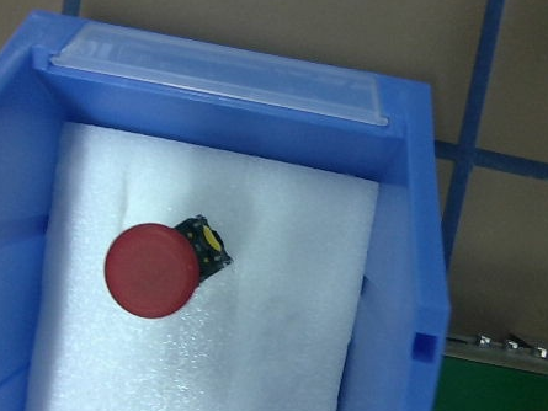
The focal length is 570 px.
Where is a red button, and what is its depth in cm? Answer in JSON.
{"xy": [153, 271], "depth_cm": 22.8}
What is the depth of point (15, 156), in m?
0.262
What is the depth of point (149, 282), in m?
0.229
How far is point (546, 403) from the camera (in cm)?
27.6
